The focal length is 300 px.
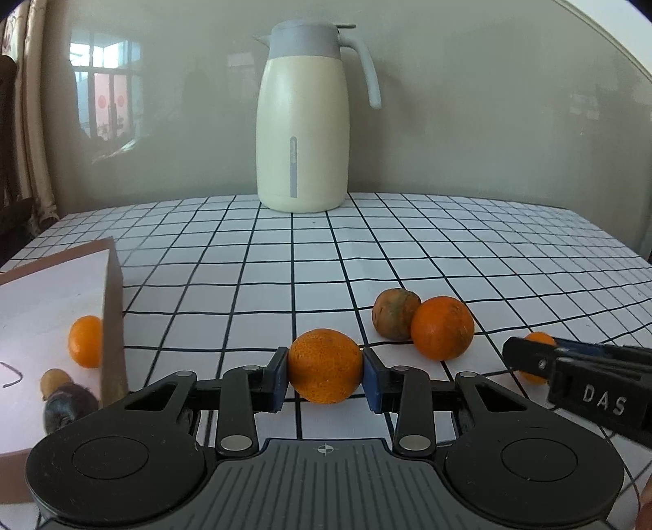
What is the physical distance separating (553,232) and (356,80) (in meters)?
0.42

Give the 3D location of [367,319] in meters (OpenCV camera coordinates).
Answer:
(0.030, 0.028, 0.222)

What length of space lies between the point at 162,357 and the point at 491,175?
2.063 ft

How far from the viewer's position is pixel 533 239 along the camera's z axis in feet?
1.23

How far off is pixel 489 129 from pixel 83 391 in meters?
0.68

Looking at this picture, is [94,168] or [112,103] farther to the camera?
[94,168]

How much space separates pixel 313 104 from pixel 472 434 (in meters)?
0.38

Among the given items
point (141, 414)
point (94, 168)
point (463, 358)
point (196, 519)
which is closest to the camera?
point (196, 519)

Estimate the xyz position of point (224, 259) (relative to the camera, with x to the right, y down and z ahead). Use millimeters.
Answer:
(-102, -22, 292)

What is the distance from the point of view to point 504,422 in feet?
0.20

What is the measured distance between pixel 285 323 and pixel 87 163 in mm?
561

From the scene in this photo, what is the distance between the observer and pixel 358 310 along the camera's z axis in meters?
0.23

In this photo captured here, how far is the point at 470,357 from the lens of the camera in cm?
18.7

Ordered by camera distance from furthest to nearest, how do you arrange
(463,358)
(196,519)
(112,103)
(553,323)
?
(112,103) > (553,323) > (463,358) > (196,519)

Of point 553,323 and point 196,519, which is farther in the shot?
point 553,323

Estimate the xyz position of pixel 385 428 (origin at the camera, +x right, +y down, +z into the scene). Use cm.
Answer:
(3.1, 7.7, 14.4)

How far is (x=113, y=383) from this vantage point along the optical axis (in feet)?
0.39

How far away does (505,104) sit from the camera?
0.45 m

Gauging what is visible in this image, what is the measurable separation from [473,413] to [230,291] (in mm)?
215

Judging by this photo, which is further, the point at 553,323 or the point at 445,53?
the point at 445,53

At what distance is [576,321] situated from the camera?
0.702 feet

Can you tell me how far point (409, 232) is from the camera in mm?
362

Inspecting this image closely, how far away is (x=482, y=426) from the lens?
0.204 ft
